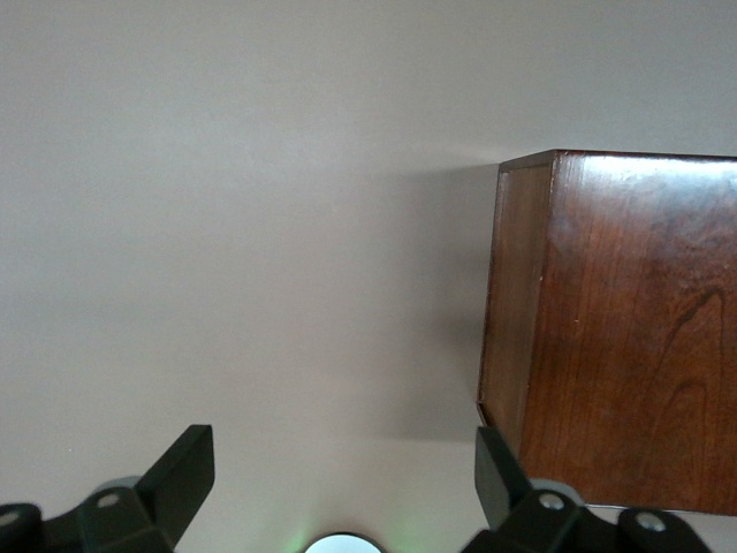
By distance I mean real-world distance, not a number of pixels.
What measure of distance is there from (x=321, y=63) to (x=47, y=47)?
36.7 centimetres

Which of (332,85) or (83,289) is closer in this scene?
(332,85)

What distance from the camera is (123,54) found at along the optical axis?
0.59 metres

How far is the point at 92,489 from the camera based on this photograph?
2.346 ft

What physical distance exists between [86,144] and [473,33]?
1.769ft

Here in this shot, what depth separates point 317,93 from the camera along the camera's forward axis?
58.4cm

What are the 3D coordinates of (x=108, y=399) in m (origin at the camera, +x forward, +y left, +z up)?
(0.683, 0.406, -0.182)

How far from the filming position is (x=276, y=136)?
597 mm

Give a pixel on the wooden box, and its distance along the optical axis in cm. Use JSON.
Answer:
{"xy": [623, 333], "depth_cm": 40.9}

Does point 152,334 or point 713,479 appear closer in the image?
point 713,479

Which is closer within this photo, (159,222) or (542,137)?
(542,137)

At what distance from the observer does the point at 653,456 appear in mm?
431

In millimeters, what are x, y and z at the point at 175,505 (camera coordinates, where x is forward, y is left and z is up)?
(126, 56, -63)

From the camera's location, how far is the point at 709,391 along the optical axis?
415 mm

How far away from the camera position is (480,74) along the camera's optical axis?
22.41 inches

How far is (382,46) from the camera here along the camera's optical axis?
569 millimetres

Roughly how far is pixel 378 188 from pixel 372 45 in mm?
180

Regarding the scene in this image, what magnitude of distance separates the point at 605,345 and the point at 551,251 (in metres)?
0.10
